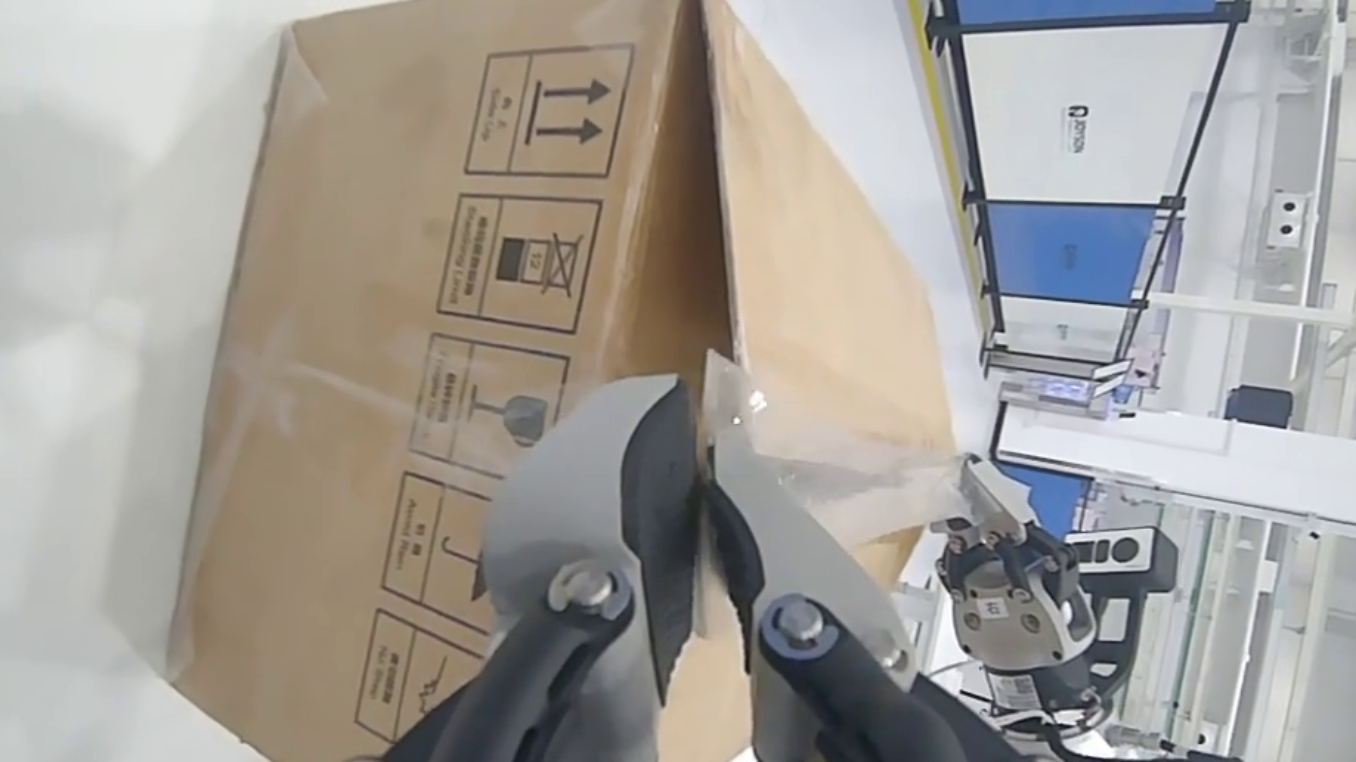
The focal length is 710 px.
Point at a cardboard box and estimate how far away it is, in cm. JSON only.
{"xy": [510, 201], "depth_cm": 18.2}
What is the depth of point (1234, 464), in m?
4.777
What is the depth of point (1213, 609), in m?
5.583
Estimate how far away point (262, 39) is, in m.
0.231
